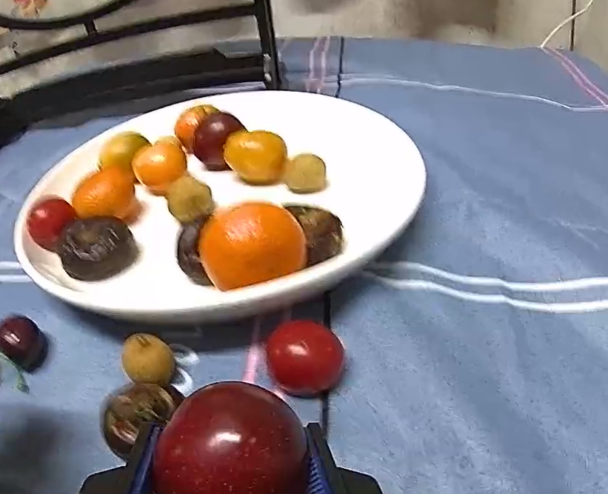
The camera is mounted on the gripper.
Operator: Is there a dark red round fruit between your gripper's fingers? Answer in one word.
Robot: Yes
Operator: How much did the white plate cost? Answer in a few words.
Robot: Can't tell from the photo.
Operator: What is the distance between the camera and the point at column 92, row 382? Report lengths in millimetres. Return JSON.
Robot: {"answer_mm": 191}
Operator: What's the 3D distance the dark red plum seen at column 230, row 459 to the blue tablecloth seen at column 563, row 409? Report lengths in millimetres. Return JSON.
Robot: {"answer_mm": 155}
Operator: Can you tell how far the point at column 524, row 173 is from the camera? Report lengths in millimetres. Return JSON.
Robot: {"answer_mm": 314}
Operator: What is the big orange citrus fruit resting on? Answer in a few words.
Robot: The white plate.
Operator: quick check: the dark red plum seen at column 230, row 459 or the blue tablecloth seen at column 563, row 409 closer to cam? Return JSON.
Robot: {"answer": "dark red plum"}
